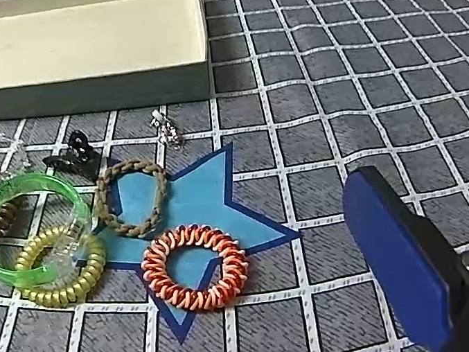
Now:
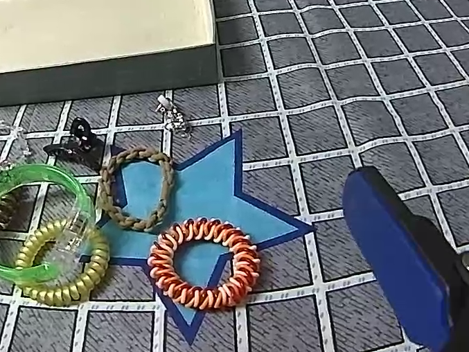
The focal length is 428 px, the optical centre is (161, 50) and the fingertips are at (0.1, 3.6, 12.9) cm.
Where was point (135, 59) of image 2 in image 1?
[130, 76]
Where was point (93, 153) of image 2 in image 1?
[90, 164]
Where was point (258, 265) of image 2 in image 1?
[246, 268]
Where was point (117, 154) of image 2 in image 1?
[113, 166]
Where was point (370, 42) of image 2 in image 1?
[358, 59]
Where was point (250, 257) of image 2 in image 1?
[239, 261]
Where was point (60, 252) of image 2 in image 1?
[58, 256]
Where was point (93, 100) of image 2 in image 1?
[90, 115]
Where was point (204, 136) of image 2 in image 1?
[196, 148]
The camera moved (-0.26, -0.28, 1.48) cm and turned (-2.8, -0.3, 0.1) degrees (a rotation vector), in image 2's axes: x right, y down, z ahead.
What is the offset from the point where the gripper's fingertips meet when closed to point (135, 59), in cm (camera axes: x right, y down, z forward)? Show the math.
Same point in image 1: (130, 76)
Lens distortion: small
Corrected for the turn = (130, 76) rotated by (2.8, 0.3, -0.1) degrees = (132, 55)
Parallax in y = 55 − 59 = -4 px, too small to triangulate
Estimated depth ≈ 30.5 cm
Right of the camera = (x − centre x) × depth / focal length = (135 − 161) × 30.5 / 428 = -1.9 cm
Down from the camera = (y − centre y) × depth / focal length = (59 − 50) × 30.5 / 428 = 0.6 cm
From the fingertips = (right, down, depth) − fingertips = (-1.9, 0.6, 30.5) − (0.1, 3.6, 12.9) = (-2.0, -3.0, 17.6) cm
Between the fingers? no
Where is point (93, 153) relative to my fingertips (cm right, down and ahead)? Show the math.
Same point in image 1: (90, 164)
Lens distortion: too large to triangulate
Estimated depth ≈ 27.8 cm
Right of the camera ≈ -4.5 cm
Down from the camera ≈ 6.9 cm
From the fingertips = (right, down, depth) − fingertips = (-4.5, 6.9, 27.8) − (0.1, 3.6, 12.9) = (-4.6, 3.3, 14.9) cm
Between the fingers? no
